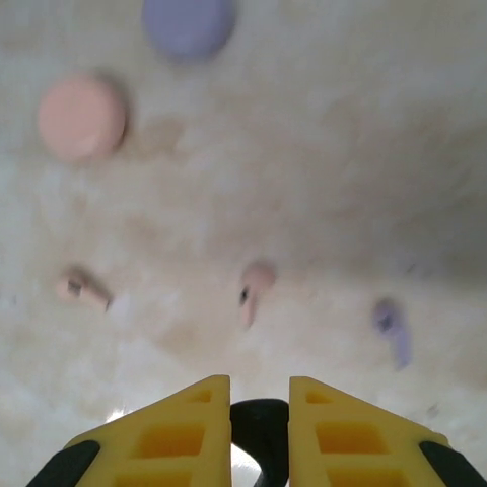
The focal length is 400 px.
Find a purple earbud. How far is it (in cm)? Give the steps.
Pixel: (391, 325)
Edges: (378, 302), (411, 359)
Size in the image = √((411 - 378)² + (359 - 302)²) = 66 px
Actual size ≈ 3.3 cm
Depth = focal length · actual size / size in the image = 400 · 3.3 / 66 = 20.0 cm
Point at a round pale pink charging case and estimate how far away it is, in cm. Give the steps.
Pixel: (81, 116)
Edges: (39, 126), (125, 109)
Size in the image = √((125 - 39)² + (126 - 109)²) = 88 px
Actual size ≈ 4.8 cm
Depth = focal length · actual size / size in the image = 400 · 4.8 / 88 = 21.8 cm
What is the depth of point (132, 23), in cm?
23.6
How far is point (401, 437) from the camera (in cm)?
6.4
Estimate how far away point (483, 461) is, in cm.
19.2
